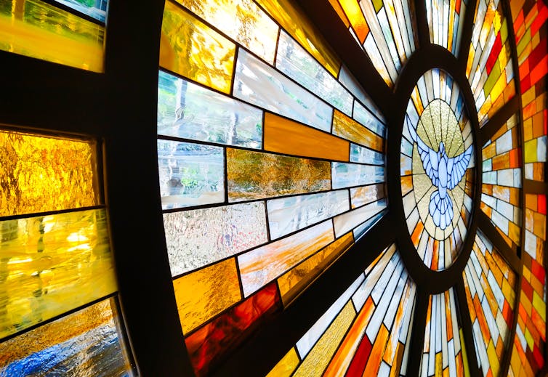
Tell me the actual length of the circular medallion. Report lengths in m. Tell me briefly.
Answer:
Around 0.518 meters, longest side.
I'd like the distance from the camera to the rectangular glass tile located at x=216, y=235. Report lengths in m. Answer in a sentence.
Answer:
Its depth is about 0.724 meters.
Compute the depth of the wedge-shaped glass piece located at x=205, y=115 in camera coordinates. Report lengths in m. Tell me briefly.
Answer:
About 0.704 meters.
